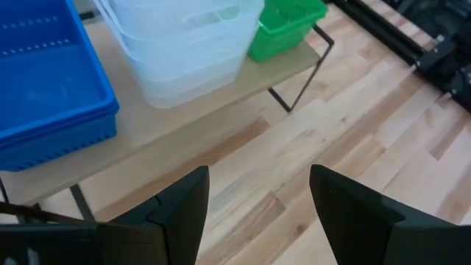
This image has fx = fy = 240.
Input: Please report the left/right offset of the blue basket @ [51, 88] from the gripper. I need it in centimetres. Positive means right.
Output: -20.0
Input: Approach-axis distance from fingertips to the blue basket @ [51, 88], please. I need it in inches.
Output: 5.7
